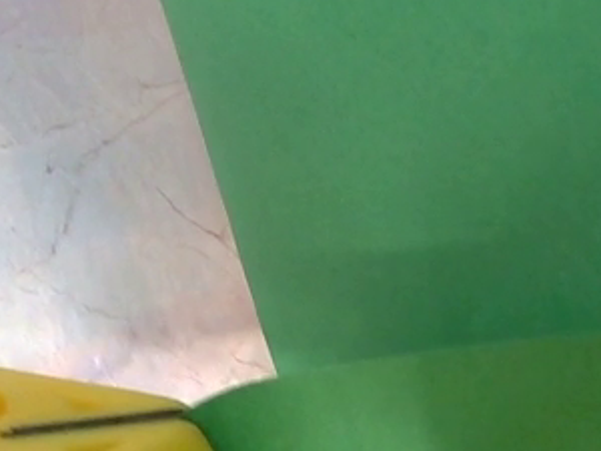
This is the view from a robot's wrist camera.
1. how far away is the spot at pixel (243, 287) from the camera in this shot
5.2 inches
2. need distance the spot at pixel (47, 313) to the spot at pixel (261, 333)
2.8 inches
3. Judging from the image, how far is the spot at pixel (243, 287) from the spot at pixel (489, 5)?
2.5 inches
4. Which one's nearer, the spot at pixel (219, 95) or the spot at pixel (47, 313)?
The spot at pixel (219, 95)
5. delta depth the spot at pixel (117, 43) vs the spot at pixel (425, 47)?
1.7 inches
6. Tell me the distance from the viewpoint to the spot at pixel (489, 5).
3.4 inches
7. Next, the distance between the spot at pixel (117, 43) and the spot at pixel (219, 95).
1.0 inches
